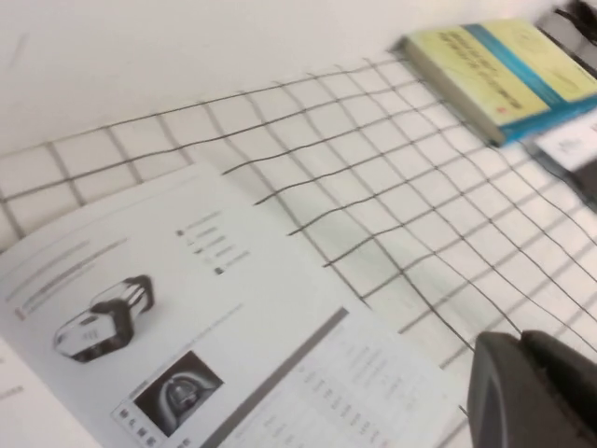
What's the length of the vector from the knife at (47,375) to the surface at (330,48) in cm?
This photo doesn't show any knife.
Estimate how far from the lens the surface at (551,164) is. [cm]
Close to 67.4 centimeters.
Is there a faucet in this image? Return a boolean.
False
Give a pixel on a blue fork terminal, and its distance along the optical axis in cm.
The camera can't see the blue fork terminal from here.
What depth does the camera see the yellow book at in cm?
71.5 centimeters.
